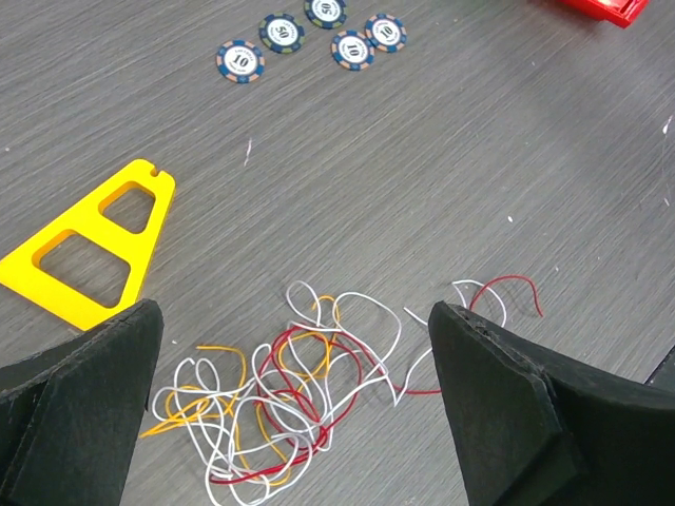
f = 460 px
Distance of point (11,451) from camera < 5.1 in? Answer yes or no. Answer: Yes
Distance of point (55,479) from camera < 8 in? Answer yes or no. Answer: Yes
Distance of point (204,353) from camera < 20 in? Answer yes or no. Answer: Yes
